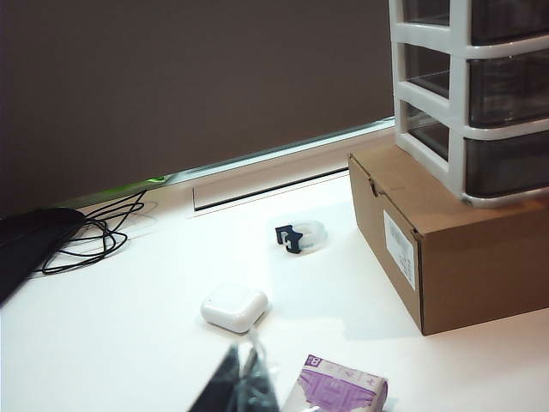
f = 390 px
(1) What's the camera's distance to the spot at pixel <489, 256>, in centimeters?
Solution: 27.5 centimeters
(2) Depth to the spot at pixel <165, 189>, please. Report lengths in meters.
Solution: 0.672 meters
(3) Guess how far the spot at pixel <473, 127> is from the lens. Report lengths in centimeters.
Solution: 25.4 centimeters
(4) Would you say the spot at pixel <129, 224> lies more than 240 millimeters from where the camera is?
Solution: Yes
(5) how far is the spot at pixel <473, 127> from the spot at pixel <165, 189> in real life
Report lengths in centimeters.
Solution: 53.0 centimeters
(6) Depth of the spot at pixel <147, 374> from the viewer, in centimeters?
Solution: 31.4 centimeters
